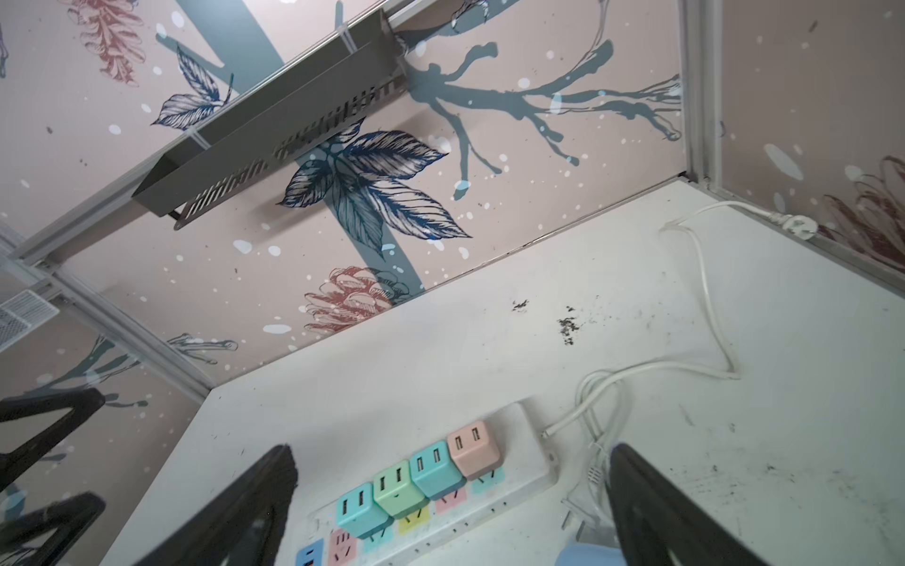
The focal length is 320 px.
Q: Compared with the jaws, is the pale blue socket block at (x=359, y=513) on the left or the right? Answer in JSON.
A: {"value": "left"}
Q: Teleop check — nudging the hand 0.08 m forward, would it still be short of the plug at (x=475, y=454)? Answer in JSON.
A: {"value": true}
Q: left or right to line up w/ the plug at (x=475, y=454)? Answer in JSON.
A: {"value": "right"}
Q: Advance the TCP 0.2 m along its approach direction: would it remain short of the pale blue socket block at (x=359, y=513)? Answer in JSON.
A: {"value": false}
